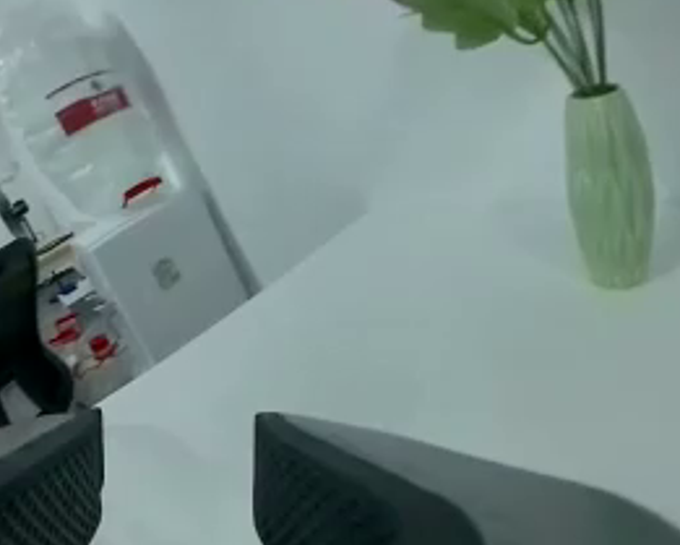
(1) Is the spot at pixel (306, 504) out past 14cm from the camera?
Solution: no
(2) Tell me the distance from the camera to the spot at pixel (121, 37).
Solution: 70.6cm
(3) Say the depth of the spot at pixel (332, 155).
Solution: 57.5cm
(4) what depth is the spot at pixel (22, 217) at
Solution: 323.5cm
